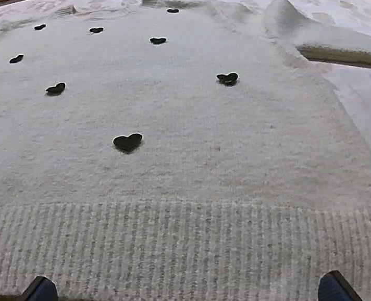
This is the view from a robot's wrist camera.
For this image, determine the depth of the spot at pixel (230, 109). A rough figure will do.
10 inches
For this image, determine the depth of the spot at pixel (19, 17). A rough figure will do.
23 inches
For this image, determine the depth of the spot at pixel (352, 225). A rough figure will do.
7 inches
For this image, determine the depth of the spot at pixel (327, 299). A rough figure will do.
4 inches
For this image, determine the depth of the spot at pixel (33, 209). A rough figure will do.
7 inches
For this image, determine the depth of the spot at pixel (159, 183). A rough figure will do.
8 inches
